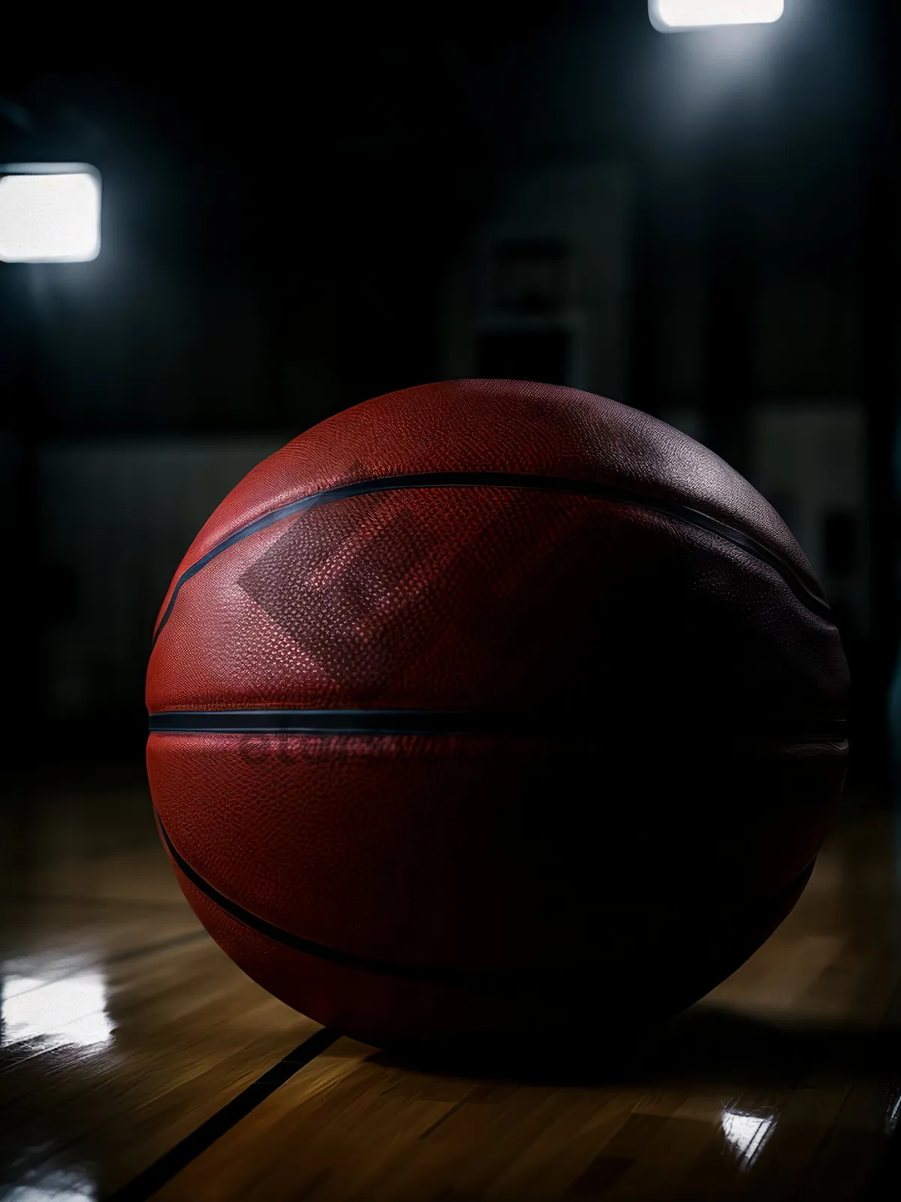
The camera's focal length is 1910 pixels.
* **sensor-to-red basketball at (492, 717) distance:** 630 millimetres
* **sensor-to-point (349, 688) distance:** 641 millimetres
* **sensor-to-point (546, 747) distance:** 630 millimetres
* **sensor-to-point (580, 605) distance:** 636 millimetres
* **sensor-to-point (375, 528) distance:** 656 millimetres
